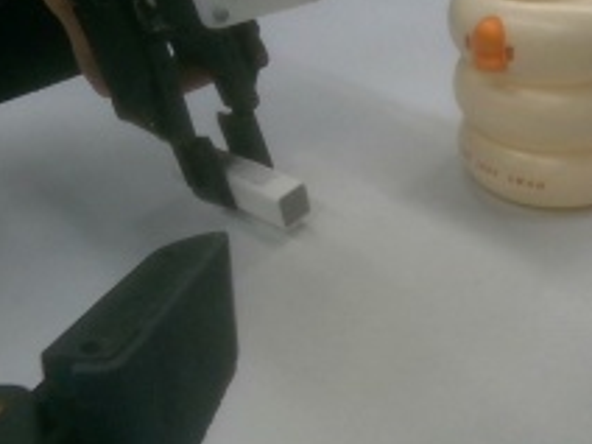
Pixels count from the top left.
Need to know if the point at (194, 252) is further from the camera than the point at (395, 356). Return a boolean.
False
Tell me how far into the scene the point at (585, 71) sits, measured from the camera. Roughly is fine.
23 centimeters.
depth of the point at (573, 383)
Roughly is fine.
Depth: 20 centimeters.
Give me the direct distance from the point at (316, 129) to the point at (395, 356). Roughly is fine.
Around 19 centimeters.
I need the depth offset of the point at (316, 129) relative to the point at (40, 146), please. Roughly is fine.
That's about -6 centimeters.
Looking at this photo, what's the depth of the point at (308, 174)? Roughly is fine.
Roughly 35 centimeters.
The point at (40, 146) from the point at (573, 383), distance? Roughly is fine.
It comes to 39 centimeters.
